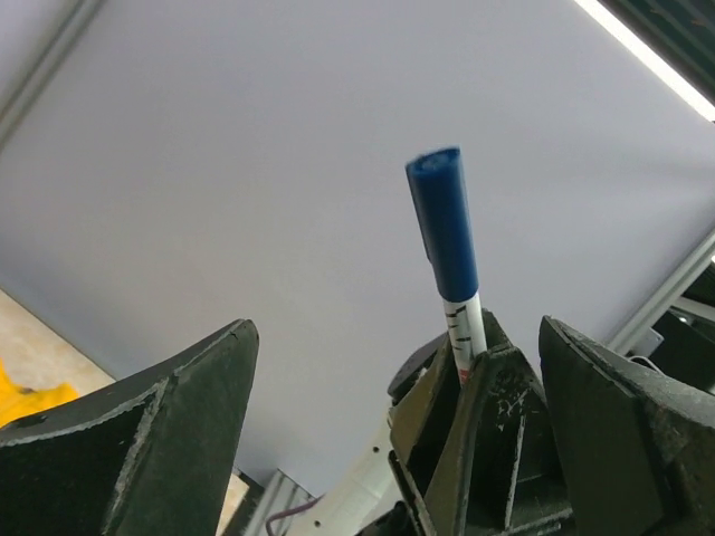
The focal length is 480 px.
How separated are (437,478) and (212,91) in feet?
2.584

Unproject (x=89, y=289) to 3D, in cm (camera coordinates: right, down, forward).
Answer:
(-46.4, 3.8, 87.7)

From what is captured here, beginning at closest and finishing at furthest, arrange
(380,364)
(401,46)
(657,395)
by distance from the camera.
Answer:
1. (657,395)
2. (401,46)
3. (380,364)

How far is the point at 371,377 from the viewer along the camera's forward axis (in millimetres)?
836

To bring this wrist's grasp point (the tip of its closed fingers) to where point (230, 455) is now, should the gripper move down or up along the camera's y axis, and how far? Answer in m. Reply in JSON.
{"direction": "down", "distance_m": 0.029}

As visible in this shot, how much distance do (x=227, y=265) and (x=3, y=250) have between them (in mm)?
399

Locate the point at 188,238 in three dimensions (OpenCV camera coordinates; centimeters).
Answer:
(-28.5, -5.0, 84.5)

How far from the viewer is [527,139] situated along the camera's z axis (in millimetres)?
758

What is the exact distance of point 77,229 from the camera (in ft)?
2.844

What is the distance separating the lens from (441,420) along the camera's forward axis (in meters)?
0.167

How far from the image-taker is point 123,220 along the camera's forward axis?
85.5cm

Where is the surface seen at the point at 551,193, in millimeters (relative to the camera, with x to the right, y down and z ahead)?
(317, -121, 764)

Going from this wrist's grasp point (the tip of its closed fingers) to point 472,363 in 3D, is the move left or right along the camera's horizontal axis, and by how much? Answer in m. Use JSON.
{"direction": "right", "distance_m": 0.021}

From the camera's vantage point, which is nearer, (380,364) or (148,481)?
(148,481)

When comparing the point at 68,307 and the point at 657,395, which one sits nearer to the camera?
the point at 657,395

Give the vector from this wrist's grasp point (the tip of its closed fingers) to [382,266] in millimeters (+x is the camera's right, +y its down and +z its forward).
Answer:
(31, -22, 662)

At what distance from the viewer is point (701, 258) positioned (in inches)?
29.00

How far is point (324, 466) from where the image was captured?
86.6 cm

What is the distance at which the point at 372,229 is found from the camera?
80.5 cm

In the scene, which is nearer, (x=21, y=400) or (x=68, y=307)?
(x=21, y=400)

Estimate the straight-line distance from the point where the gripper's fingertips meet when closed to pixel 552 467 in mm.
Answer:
93

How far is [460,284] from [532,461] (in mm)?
97

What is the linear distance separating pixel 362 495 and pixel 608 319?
521 millimetres

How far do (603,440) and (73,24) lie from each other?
97.3 centimetres

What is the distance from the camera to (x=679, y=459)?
71mm

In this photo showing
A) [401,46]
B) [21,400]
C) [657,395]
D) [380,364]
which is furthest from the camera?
[380,364]

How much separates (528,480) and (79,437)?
16.2cm
